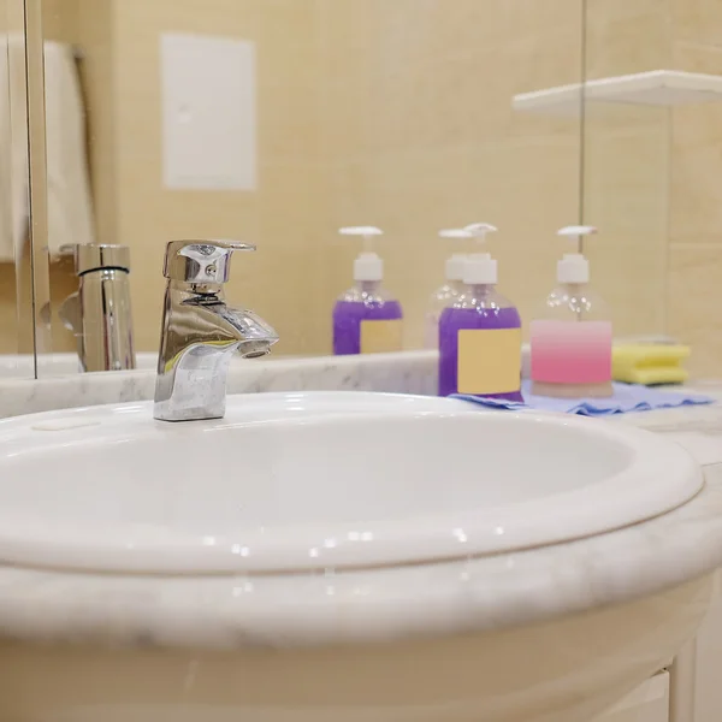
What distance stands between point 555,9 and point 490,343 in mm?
603

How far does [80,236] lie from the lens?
3.04 feet

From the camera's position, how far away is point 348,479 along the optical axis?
0.77m

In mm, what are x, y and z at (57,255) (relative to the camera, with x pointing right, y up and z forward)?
(-276, 96, 918)

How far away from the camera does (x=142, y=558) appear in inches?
15.7

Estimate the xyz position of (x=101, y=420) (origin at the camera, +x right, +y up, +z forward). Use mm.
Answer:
(-198, -45, 772)

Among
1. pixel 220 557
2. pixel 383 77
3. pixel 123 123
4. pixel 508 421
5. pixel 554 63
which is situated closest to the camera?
pixel 220 557

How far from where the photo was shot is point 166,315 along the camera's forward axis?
0.78 m

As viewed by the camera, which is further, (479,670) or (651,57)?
(651,57)

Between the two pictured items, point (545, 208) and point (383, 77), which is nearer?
point (383, 77)

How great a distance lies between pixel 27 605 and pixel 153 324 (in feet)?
1.98

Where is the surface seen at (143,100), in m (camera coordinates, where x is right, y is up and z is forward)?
(-0.21, 0.25, 0.96)

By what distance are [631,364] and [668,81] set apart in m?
0.40

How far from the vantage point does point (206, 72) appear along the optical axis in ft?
3.26

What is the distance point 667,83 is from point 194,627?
1.14m

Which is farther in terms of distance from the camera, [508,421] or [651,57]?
[651,57]

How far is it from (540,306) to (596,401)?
0.47 ft

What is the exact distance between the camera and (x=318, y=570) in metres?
0.40

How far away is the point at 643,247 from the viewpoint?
1.44m

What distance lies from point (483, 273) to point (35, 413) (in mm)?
438

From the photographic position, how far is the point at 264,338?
0.74m

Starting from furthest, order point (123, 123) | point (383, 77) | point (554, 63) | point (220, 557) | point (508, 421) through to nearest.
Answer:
point (554, 63) → point (383, 77) → point (123, 123) → point (508, 421) → point (220, 557)

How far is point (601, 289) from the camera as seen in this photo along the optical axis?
142 cm
